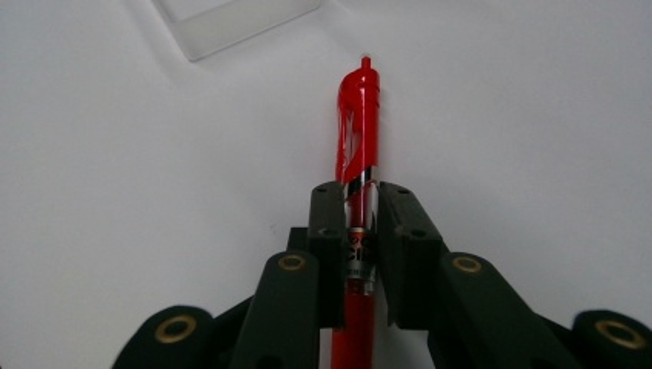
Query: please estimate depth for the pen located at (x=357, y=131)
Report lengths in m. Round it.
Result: Looks like 0.10 meters.
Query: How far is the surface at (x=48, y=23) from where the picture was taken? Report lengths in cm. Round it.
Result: 16 centimeters.
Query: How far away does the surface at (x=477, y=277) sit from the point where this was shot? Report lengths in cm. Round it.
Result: I'd estimate 6 centimeters.
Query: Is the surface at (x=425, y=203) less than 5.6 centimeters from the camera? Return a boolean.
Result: False
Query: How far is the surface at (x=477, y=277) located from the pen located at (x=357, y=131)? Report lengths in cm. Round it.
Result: About 5 centimeters apart.
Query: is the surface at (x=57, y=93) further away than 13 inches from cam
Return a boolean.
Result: False
